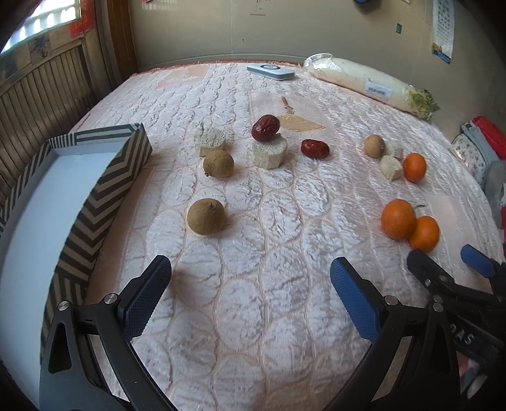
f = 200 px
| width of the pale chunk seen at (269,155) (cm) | 3 |
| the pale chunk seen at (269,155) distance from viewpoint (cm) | 16 |
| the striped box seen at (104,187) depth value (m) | 0.12 |
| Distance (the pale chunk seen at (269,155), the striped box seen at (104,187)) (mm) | 133 |
